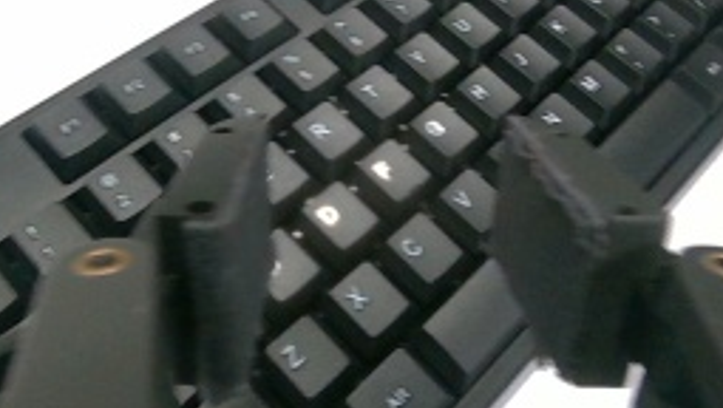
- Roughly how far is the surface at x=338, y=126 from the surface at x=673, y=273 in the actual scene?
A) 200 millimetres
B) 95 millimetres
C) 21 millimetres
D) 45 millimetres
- B) 95 millimetres
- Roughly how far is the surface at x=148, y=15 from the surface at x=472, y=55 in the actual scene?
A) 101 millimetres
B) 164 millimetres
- A) 101 millimetres
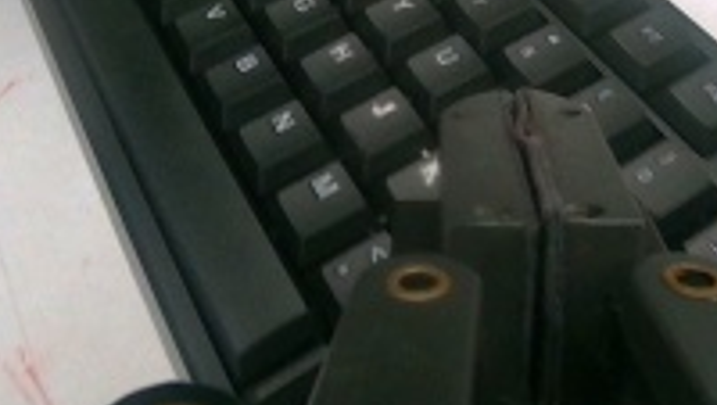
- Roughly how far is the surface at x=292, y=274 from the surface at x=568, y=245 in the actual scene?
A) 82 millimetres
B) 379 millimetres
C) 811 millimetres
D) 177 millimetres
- A) 82 millimetres
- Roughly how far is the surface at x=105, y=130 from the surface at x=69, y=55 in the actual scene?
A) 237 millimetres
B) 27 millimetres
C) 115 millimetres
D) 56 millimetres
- B) 27 millimetres
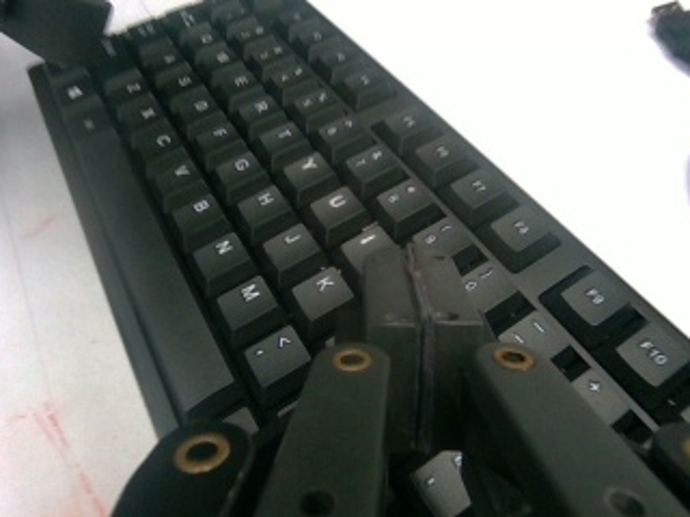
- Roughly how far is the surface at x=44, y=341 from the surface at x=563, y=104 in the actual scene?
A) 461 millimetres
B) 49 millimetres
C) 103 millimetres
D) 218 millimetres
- D) 218 millimetres
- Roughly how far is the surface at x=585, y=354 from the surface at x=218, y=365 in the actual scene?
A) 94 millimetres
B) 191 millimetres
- A) 94 millimetres
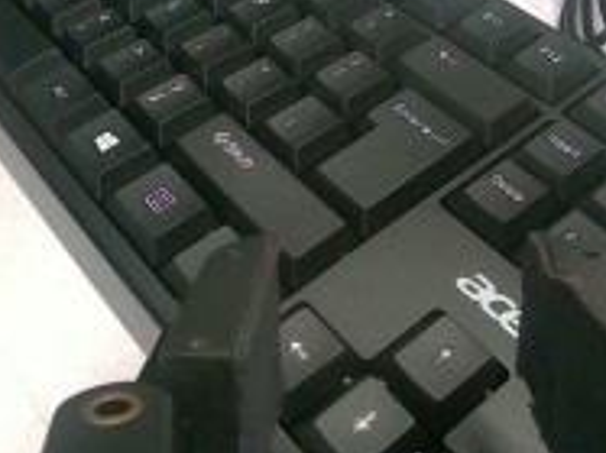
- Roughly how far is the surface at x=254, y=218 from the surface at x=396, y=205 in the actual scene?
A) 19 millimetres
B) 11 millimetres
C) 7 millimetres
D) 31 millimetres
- D) 31 millimetres
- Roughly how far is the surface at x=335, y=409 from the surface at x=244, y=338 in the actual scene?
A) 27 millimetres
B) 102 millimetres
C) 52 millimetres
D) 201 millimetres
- C) 52 millimetres
